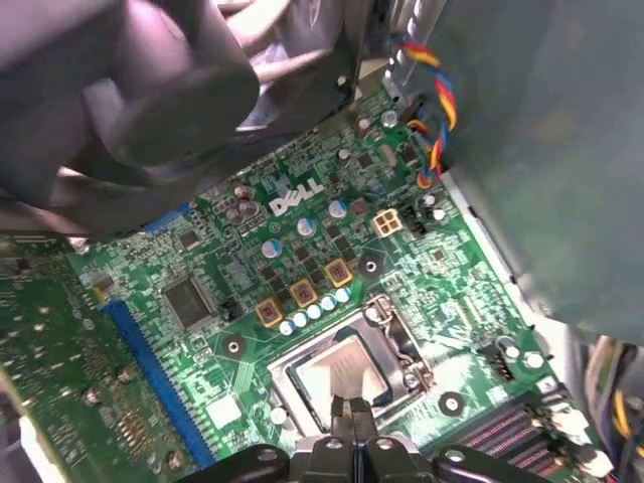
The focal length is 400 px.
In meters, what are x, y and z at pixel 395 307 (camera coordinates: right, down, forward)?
(0.035, 0.029, 0.187)

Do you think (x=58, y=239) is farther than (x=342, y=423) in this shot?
Yes

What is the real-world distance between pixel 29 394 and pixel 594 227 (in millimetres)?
179

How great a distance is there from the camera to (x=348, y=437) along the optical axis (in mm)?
120

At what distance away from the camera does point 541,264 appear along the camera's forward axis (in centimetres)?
16.4

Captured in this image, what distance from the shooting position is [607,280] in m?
0.128

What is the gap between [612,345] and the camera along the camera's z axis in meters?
0.175

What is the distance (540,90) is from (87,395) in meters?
0.175

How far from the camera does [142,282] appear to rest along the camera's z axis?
0.189m

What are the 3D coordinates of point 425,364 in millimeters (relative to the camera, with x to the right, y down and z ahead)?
(48, 55, 186)

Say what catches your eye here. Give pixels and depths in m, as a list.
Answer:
- metal-framed socket [406,340]: 0.186 m
- case wall [542,151]: 0.123 m
- green motherboard [302,217]: 0.190 m
- cpu [336,369]: 0.183 m

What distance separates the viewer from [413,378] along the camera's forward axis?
0.611 feet

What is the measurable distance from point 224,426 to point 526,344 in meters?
0.149

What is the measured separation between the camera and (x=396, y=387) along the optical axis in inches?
7.25

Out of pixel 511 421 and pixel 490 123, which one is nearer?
pixel 490 123

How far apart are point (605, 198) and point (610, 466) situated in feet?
0.428

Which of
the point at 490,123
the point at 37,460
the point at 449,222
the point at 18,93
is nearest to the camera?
the point at 18,93

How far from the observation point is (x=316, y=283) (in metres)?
0.189
